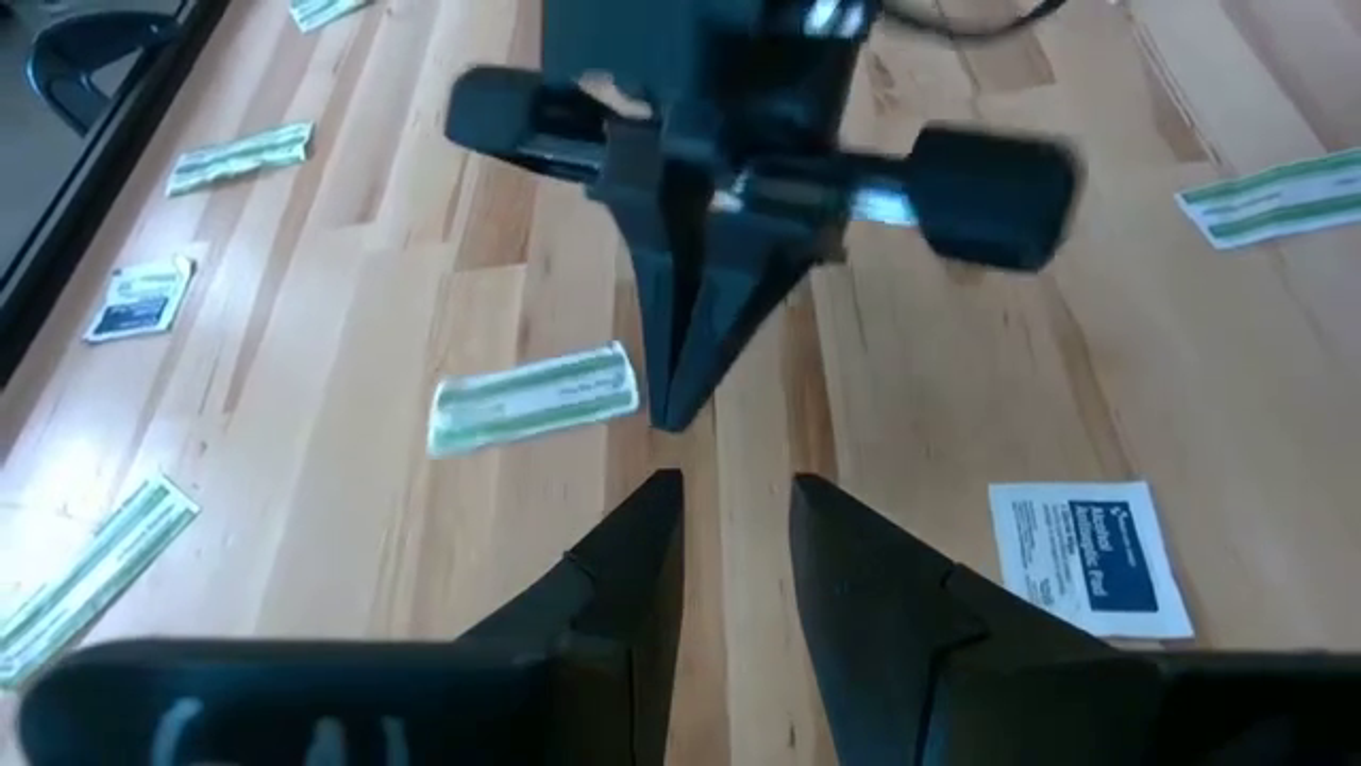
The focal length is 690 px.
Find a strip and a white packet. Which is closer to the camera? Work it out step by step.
Strip: at (532, 398), depth ≈ 29.4 cm
White packet: at (1089, 558), depth ≈ 22.3 cm
Depths: 22.3 < 29.4
Answer: white packet
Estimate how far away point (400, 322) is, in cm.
33.1
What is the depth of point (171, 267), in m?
0.382
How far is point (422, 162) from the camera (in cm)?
39.4
